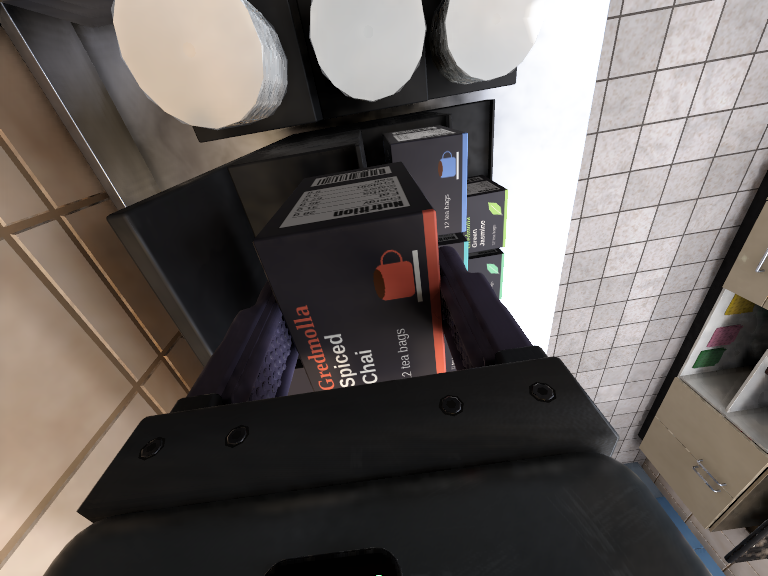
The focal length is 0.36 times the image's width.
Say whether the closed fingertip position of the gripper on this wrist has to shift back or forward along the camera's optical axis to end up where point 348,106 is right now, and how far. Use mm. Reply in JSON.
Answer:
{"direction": "forward", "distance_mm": 181}

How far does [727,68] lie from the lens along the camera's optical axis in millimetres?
1259

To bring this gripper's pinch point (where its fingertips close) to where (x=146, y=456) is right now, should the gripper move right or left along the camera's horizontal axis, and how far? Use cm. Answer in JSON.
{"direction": "left", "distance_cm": 3.8}

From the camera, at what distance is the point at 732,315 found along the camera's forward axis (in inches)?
72.13

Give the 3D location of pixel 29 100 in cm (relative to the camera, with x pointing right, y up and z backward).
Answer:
(-40.4, 21.3, -34.4)

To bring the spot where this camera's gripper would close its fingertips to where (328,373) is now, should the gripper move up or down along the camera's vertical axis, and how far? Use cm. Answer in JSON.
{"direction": "down", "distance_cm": 4.1}

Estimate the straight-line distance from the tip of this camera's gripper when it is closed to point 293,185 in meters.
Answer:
0.124

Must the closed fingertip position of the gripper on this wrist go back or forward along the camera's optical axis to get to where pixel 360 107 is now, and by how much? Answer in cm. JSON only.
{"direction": "forward", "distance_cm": 18.2}

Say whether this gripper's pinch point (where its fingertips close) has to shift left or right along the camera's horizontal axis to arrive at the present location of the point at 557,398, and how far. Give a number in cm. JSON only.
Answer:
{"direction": "right", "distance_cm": 4.2}

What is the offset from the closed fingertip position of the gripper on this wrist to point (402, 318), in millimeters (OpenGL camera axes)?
(17, -15, 28)

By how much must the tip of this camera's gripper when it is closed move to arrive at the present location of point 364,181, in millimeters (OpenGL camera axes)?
(-1, 53, -4)

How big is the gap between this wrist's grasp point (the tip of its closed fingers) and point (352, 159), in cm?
11.7

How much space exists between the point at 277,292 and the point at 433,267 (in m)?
0.060

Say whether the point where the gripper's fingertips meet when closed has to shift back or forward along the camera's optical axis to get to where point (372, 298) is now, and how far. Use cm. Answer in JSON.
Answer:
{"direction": "back", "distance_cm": 3.4}

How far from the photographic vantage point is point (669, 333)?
6.691 feet

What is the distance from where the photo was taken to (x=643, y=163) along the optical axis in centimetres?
144.0

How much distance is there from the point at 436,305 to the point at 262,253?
6.9 cm

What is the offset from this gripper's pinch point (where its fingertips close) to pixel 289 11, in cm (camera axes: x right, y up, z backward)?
(-7.0, 23.0, -10.0)

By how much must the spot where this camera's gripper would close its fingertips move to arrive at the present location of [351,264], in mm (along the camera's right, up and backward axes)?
(-3, 7, 42)

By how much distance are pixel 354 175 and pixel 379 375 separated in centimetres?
11.2
